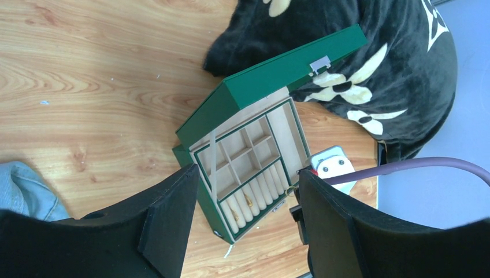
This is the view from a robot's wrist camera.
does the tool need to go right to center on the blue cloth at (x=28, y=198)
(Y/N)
N

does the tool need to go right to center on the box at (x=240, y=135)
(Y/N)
N

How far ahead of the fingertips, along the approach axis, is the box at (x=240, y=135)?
195 millimetres

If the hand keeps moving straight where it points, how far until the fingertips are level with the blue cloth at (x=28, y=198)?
42 millimetres

